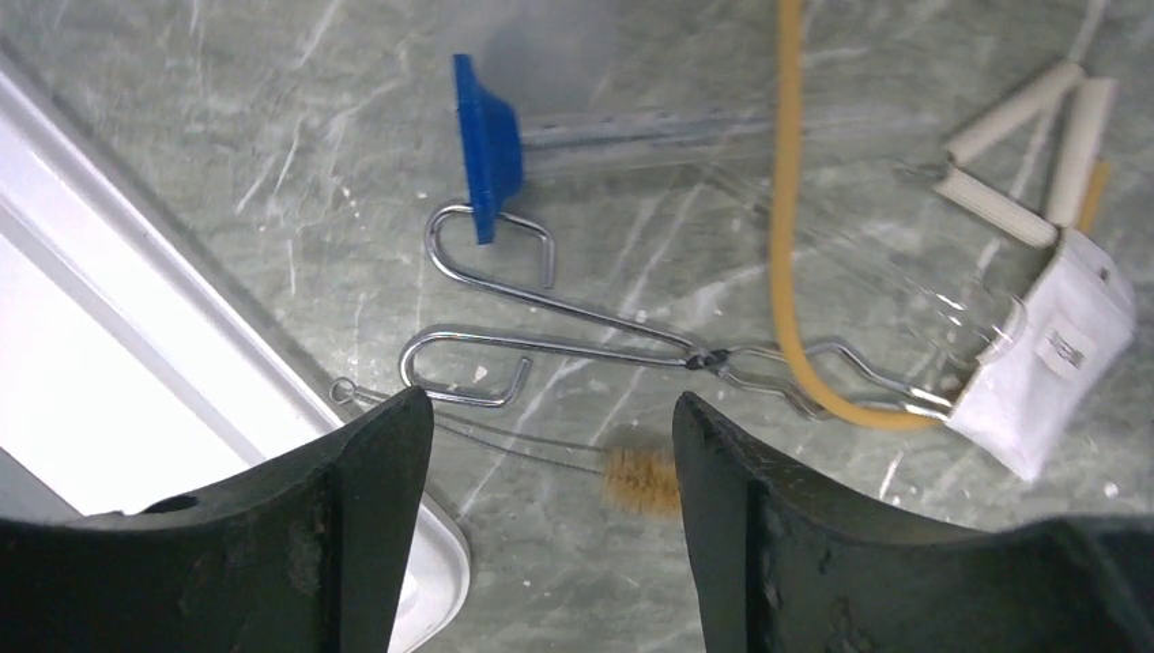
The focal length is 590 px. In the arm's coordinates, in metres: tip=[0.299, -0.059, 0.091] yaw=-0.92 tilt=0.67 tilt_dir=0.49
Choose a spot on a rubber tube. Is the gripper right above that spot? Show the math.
Rubber tube: pixel (787, 136)
Where the gripper would land: (532, 325)
Offset right in the image ≈ 0.097 m
Offset up in the image ≈ 0.073 m
Image right, in the arm's axes = (cos(yaw), sin(yaw)) = (cos(-0.92), sin(-0.92)) = (0.606, -0.796)
Image up, in the arm's axes = (-sin(yaw), cos(yaw)) = (0.796, 0.606)
Move = offset right · image right + offset up · image up = 0.097 · (0.606, -0.796) + 0.073 · (0.796, 0.606) = (0.117, -0.033) m
Target = tip + move = (0.299, -0.059) + (0.117, -0.033) = (0.416, -0.092) m
Distance to move = √(0.117² + (-0.033)²) = 0.122 m
Lined up (within 0.02 m)? 0.122 ≥ 0.02, so no
